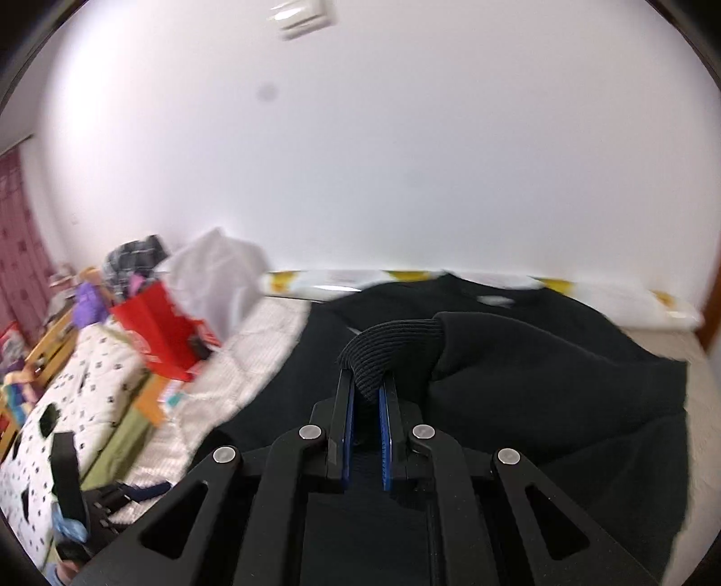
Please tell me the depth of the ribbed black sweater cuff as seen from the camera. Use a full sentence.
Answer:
Measured from the camera, the ribbed black sweater cuff is 0.120 m away.
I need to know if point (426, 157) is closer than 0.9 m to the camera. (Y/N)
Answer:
Y
